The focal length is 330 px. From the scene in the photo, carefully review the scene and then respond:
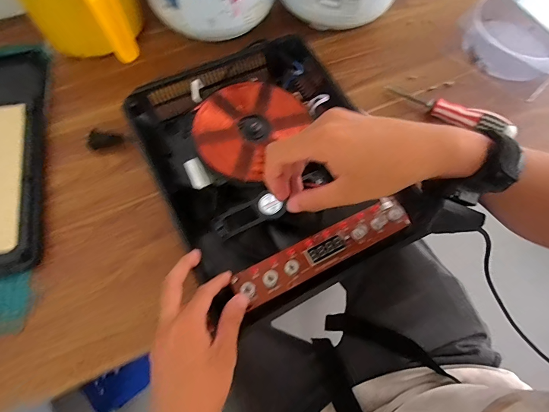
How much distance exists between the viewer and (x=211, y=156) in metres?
0.389

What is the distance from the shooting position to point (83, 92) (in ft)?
1.585

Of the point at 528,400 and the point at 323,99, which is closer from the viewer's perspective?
the point at 528,400

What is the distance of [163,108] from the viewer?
452mm

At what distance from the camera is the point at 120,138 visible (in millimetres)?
445

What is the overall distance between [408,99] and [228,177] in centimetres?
30.2

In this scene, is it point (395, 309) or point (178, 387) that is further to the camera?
point (395, 309)

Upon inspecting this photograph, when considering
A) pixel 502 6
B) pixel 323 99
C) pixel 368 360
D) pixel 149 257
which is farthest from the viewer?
pixel 502 6

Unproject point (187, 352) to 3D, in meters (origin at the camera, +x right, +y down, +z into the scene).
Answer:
(-0.068, 0.115, 0.257)

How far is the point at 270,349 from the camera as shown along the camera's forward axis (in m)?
0.552

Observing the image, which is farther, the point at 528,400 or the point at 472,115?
the point at 472,115

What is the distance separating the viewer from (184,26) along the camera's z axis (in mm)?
509

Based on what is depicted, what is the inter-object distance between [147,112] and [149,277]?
22.1 centimetres

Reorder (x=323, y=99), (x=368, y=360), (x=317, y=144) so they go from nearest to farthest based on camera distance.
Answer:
1. (x=317, y=144)
2. (x=323, y=99)
3. (x=368, y=360)

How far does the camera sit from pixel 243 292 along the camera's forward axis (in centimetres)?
31.7

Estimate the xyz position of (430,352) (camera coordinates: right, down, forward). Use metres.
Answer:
(0.230, 0.216, 0.481)

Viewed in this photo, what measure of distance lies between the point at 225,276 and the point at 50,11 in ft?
1.488

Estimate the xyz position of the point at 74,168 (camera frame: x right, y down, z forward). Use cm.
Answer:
(-26.4, -4.9, 43.0)

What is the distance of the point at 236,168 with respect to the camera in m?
0.388

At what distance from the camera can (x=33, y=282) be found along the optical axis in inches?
14.67

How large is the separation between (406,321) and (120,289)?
1.342 ft

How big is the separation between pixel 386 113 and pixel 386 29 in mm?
171

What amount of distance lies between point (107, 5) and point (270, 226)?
0.364 m
